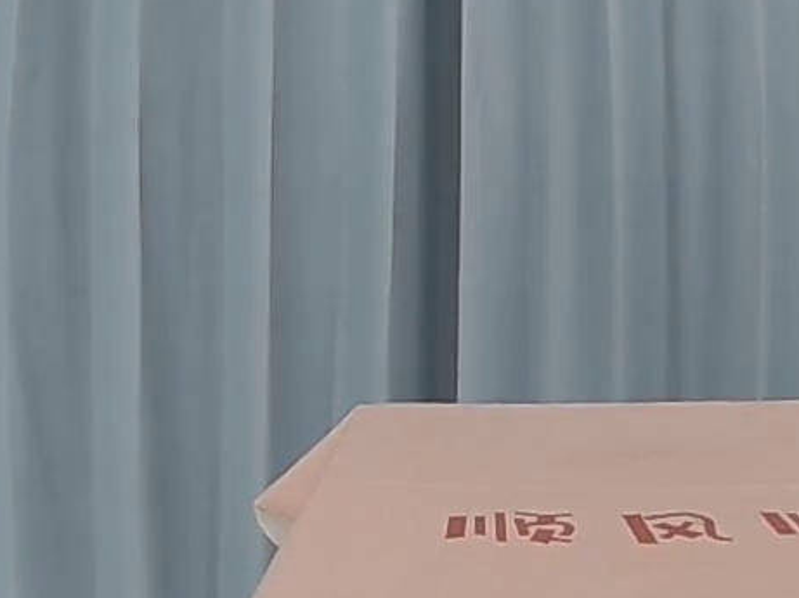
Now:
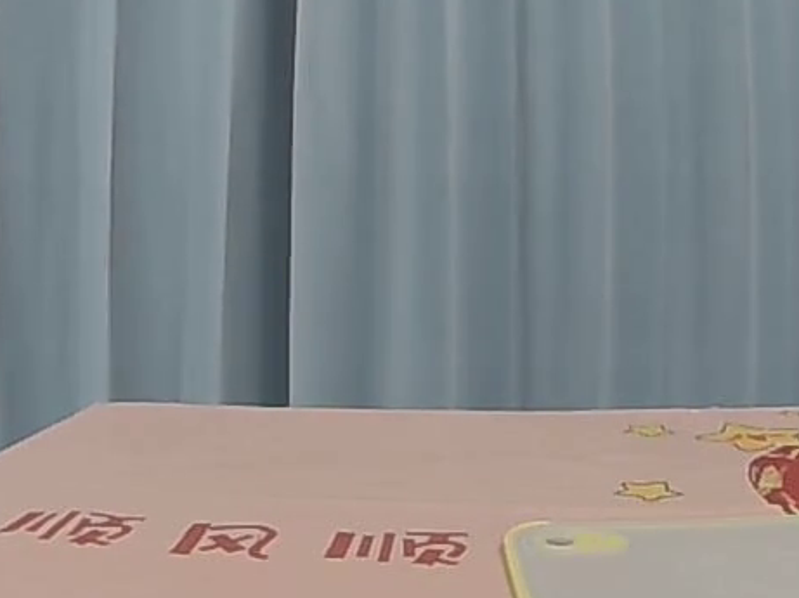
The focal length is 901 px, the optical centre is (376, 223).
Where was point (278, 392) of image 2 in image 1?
[438, 392]
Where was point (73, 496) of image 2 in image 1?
[465, 499]
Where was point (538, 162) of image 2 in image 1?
[692, 163]
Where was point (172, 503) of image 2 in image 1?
[571, 499]
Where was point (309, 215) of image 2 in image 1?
[475, 216]
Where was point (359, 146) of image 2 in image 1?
[521, 147]
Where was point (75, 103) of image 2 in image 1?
[227, 102]
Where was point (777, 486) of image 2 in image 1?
out of view
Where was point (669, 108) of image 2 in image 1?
out of view
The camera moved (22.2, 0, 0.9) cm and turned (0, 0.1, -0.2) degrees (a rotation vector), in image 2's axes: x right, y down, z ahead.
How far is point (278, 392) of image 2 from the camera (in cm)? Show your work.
Same point in image 1: (438, 392)
Lens distortion: small
With the camera's turn undone = (438, 392) rotated by (0, -0.1, 0.2) degrees = (436, 392)
Shift in x = 436 - 278 = 158 px
Pixels from centre = 436 - 376 = 60 px
Depth = (focal length * move right - pixels from centre * move ahead) / shift = (901 * 22.2 - 60 * 0.9) / 158 = (20002.2 - 54) / 158 = 19948.2 / 158 = 126.3 cm
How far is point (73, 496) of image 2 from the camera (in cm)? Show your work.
Same point in image 1: (465, 499)
Lens distortion: too large to triangulate
Depth ~ 48.8 cm
